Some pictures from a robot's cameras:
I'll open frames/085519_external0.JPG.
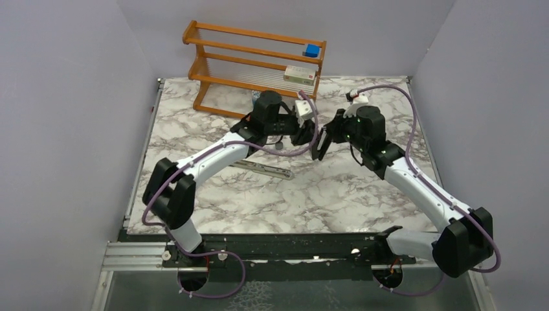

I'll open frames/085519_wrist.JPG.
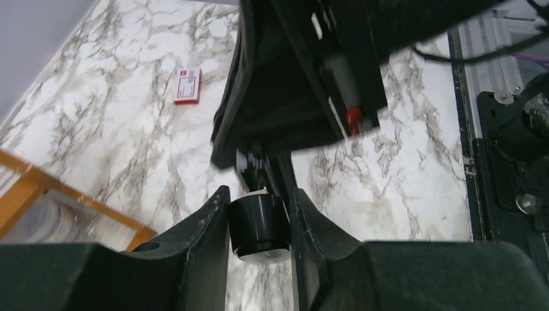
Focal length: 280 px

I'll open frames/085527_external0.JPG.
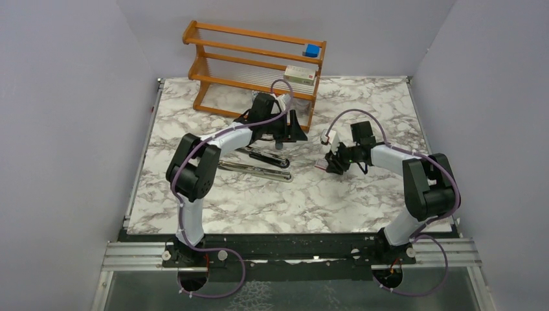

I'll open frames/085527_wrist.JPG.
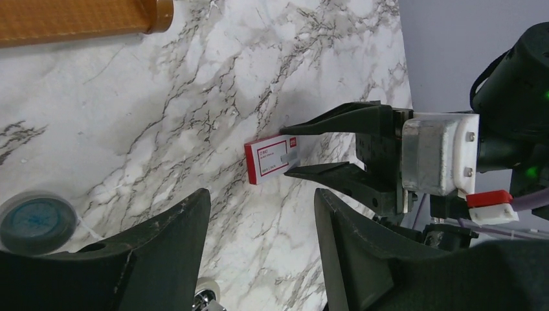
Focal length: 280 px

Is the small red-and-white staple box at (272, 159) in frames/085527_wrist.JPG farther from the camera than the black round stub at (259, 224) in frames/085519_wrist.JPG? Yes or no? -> yes
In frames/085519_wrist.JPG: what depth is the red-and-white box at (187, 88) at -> 18.1 in
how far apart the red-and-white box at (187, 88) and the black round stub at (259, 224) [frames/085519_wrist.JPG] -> 15.4 in
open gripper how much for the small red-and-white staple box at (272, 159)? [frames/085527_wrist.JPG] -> 1.6 in
